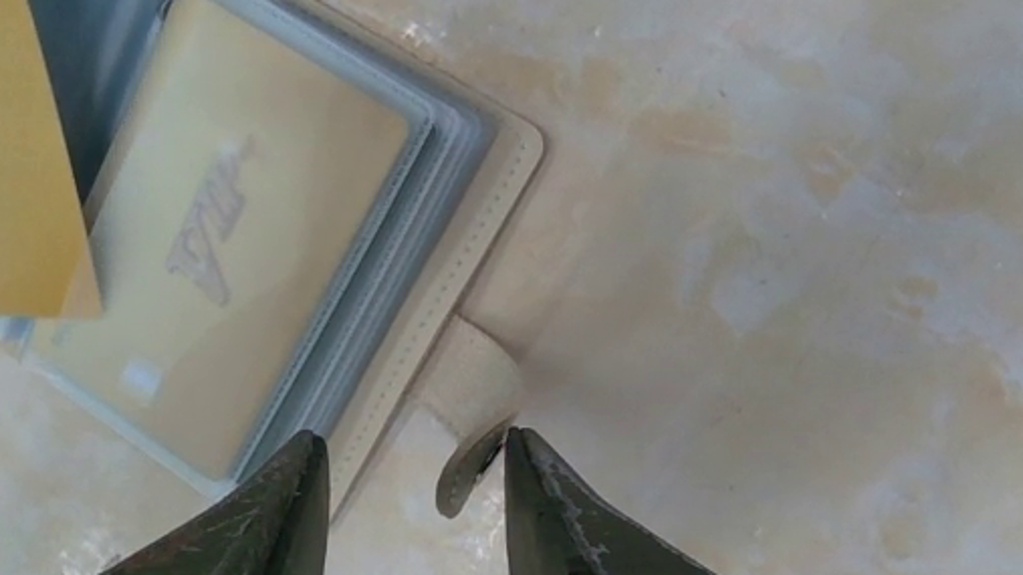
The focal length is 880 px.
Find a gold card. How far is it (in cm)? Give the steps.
Position in the image: (257, 150)
Opposite edges: (111, 408), (299, 53)
Size in the image = √((299 − 111)² + (408 − 53)²) = 402 px
Real size ≈ 8.4 cm
Depth = focal length × real size / size in the image = 880 × 8.4 / 402 = 18.4 cm
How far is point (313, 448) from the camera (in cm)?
13.2
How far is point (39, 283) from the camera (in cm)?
18.1
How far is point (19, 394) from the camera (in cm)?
20.8
